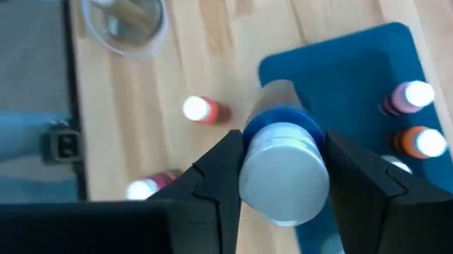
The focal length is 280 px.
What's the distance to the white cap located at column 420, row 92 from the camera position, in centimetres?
28 cm
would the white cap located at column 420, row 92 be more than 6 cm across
no
